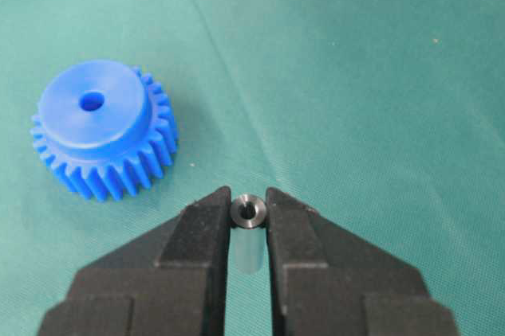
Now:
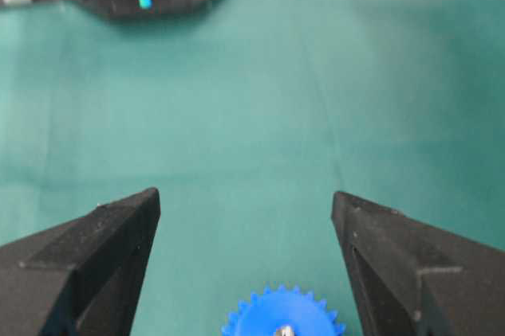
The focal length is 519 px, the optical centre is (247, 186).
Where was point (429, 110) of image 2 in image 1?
out of view
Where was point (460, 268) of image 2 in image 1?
on the gripper
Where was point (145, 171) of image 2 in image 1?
out of view
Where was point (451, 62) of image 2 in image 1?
out of view
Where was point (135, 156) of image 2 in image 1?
out of view
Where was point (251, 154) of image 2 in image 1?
out of view
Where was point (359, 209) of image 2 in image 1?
on the gripper
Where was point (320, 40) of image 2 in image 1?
out of view
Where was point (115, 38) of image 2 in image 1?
out of view
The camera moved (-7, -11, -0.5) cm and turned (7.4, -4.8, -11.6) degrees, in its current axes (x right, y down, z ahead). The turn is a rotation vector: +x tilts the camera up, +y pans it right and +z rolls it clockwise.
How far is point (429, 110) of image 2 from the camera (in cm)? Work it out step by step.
Same point in image 1: out of view, so can't triangulate
Depth by eye ≈ 45.5 cm
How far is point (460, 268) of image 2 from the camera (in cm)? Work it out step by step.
Same point in image 1: it moves with the camera, so can't triangulate
Depth by eye ≈ 9.5 cm
